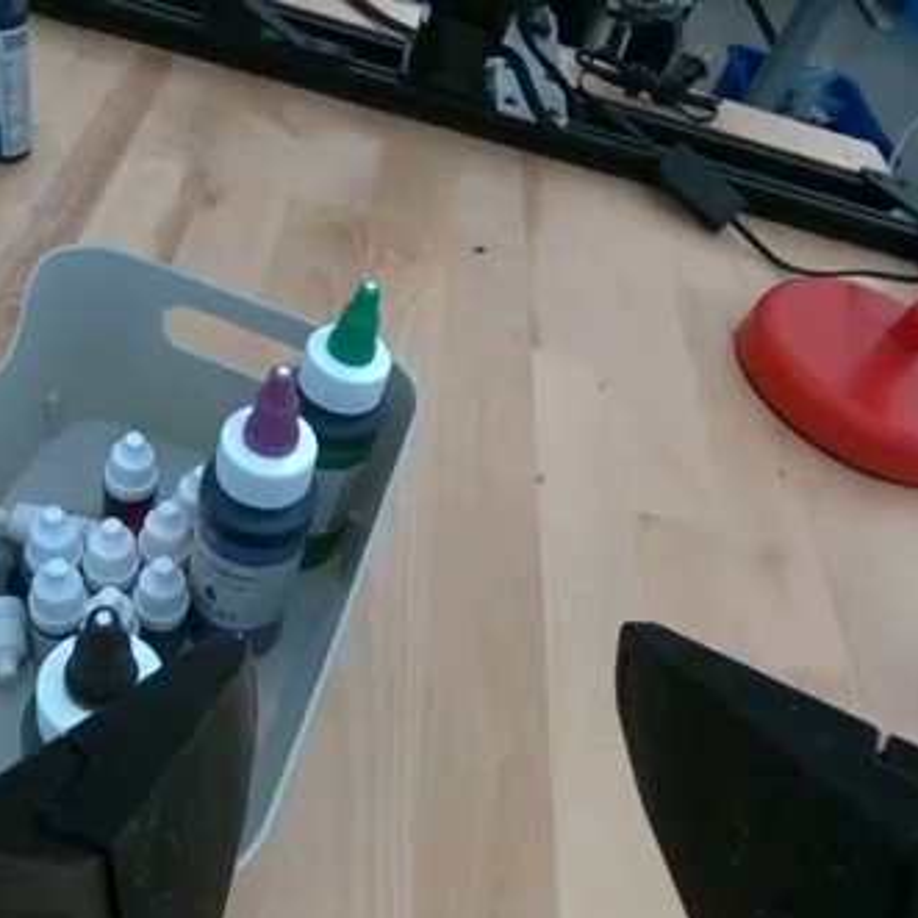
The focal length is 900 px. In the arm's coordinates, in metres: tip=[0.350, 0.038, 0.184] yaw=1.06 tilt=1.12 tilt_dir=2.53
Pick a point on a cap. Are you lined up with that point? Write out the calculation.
Cap: at (162, 594)
Where the gripper would land if it went straight down: below the image
Error right in the image ≈ -0.042 m
Error up in the image ≈ 0.107 m
Image right, in the arm's axes = (cos(yaw), sin(yaw)) = (cos(1.06), sin(1.06)) = (0.489, 0.872)
Image up, in the arm's axes = (-sin(yaw), cos(yaw)) = (-0.872, 0.489)
Move = error right · image right + error up · image up = -0.042 · (0.489, 0.872) + 0.107 · (-0.872, 0.489) = (-0.114, 0.016) m
Goal = tip + move = (0.350, 0.038) + (-0.114, 0.016) = (0.236, 0.054) m
Length of the move = √((-0.114)² + 0.016²) = 0.115 m
Lined up (within 0.02 m)? 0.115 ≥ 0.02, so no
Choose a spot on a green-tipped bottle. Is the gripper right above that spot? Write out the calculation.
Green-tipped bottle: at (345, 364)
Where the gripper would land if it went straight down: below the image
Error right in the image ≈ 0.004 m
Error up in the image ≈ 0.153 m
Image right, in the arm's axes = (cos(yaw), sin(yaw)) = (cos(1.06), sin(1.06)) = (0.489, 0.872)
Image up, in the arm's axes = (-sin(yaw), cos(yaw)) = (-0.872, 0.489)
Move = error right · image right + error up · image up = 0.004 · (0.489, 0.872) + 0.153 · (-0.872, 0.489) = (-0.131, 0.078) m
Goal = tip + move = (0.350, 0.038) + (-0.131, 0.078) = (0.219, 0.116) m
Length of the move = √((-0.131)² + 0.078²) = 0.152 m
Lined up (within 0.02 m)? 0.152 ≥ 0.02, so no
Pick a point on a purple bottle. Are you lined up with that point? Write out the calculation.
Purple bottle: at (259, 497)
Where the gripper would land if it went straight down: below the image
Error right in the image ≈ -0.017 m
Error up in the image ≈ 0.112 m
Image right, in the arm's axes = (cos(yaw), sin(yaw)) = (cos(1.06), sin(1.06)) = (0.489, 0.872)
Image up, in the arm's axes = (-sin(yaw), cos(yaw)) = (-0.872, 0.489)
Move = error right · image right + error up · image up = -0.017 · (0.489, 0.872) + 0.112 · (-0.872, 0.489) = (-0.106, 0.040) m
Goal = tip + move = (0.350, 0.038) + (-0.106, 0.040) = (0.244, 0.078) m
Length of the move = √((-0.106)² + 0.040²) = 0.113 m
Lined up (within 0.02 m)? 0.113 ≥ 0.02, so no
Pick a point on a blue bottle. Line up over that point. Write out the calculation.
Blue bottle: at (1, 101)
Where the gripper would land if it went straight down: below the image
Error right in the image ≈ -0.158 m
Error up in the image ≈ 0.374 m
Image right, in the arm's axes = (cos(yaw), sin(yaw)) = (cos(1.06), sin(1.06)) = (0.489, 0.872)
Image up, in the arm's axes = (-sin(yaw), cos(yaw)) = (-0.872, 0.489)
Move = error right · image right + error up · image up = -0.158 · (0.489, 0.872) + 0.374 · (-0.872, 0.489) = (-0.403, 0.045) m
Goal = tip + move = (0.350, 0.038) + (-0.403, 0.045) = (-0.053, 0.083) m
Length of the move = √((-0.403)² + 0.045²) = 0.406 m
Lined up to begin with (within 0.02 m)? 0.406 ≥ 0.02, so no
